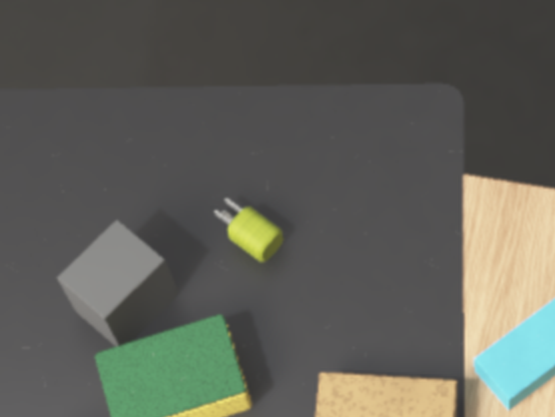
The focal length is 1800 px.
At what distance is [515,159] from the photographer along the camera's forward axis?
236.4 centimetres

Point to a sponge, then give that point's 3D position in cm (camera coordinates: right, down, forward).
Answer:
[173, 381], at (-7.6, 12.6, 131.6)

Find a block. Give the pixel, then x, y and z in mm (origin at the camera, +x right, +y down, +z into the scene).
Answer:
(541, 345), at (194, 101, 1311)

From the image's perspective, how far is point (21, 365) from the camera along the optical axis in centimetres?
137.9

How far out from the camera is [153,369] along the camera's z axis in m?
1.322

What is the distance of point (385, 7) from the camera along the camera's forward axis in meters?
2.485

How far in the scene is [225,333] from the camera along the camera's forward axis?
132.8cm
